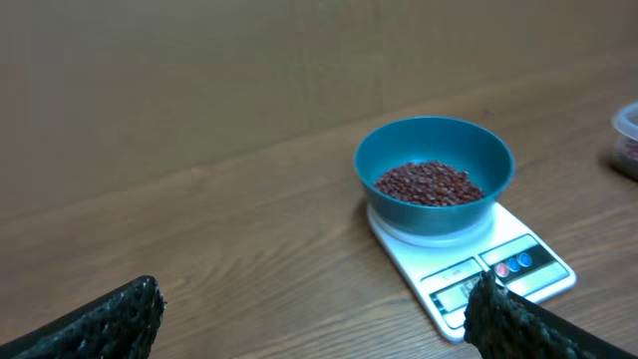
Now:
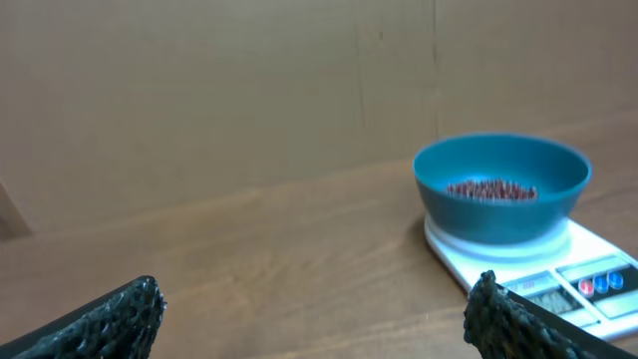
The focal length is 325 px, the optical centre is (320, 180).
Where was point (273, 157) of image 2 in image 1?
[213, 132]
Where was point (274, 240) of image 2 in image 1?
[223, 230]
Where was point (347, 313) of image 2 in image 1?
[298, 308]
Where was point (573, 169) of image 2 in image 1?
[499, 161]
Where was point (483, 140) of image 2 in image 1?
[423, 123]
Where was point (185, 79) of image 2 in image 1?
[96, 52]
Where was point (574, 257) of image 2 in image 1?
[495, 241]
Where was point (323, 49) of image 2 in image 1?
[257, 12]
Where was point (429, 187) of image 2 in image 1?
[372, 189]
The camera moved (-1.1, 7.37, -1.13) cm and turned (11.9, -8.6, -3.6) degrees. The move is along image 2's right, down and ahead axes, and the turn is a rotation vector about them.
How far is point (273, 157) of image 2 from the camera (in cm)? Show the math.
In image 1: (213, 132)
Lens distortion: small
Without the rotation = (213, 132) rotated by (-11.9, 8.6, 3.6) degrees = (267, 196)
Disparity in y = 196 − 157 = 39 px
Pixels from centre = 196 − 180 = 16 px
Depth = (focal length × move down − pixels from centre × move ahead) / disparity = (325 × 7.37 − 16 × (-1.13)) / 39 = (2395.25 − (-18.08)) / 39 = 2413.33 / 39 = 61.9 cm
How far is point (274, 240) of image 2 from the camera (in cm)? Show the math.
In image 1: (223, 230)
Lens distortion: small
Without the rotation = (223, 230) rotated by (-11.9, 8.6, 3.6) degrees = (266, 295)
Disparity in y = 295 − 240 = 55 px
Pixels from centre = 295 − 180 = 115 px
Depth = (focal length × move down − pixels from centre × move ahead) / disparity = (325 × 7.37 − 115 × (-1.13)) / 55 = (2395.25 − (-129.95)) / 55 = 2525.2 / 55 = 45.9 cm
